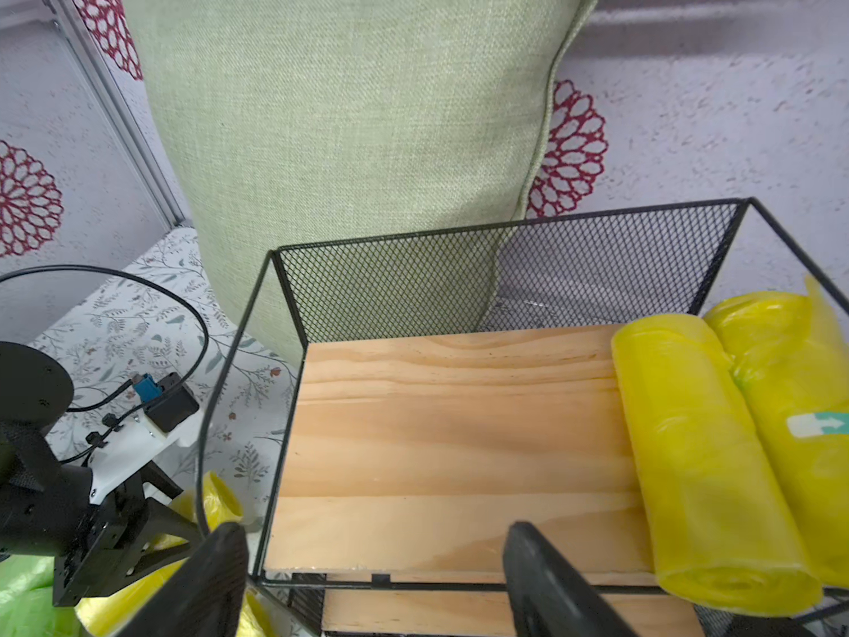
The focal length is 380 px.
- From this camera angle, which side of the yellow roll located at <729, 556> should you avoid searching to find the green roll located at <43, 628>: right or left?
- Right.
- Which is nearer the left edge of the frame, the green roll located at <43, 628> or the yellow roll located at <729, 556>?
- The green roll.
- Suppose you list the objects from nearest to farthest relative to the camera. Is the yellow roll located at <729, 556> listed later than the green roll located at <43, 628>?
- No.
